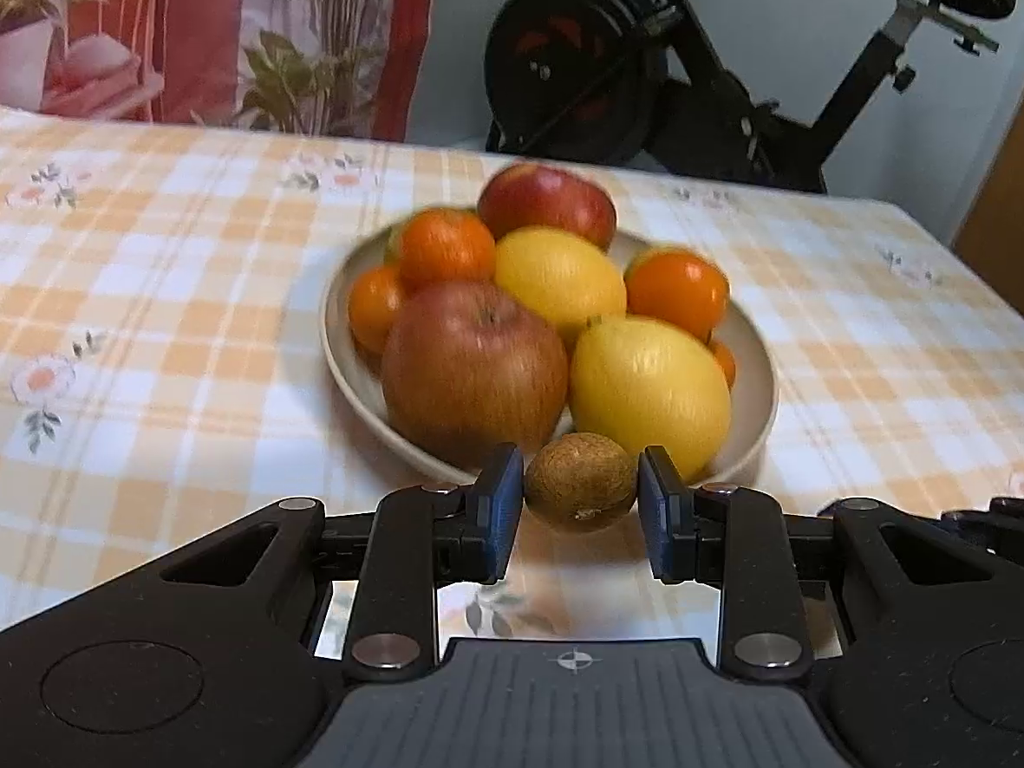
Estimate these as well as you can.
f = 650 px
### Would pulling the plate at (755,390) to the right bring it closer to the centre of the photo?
no

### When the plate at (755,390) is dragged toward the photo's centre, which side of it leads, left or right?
left

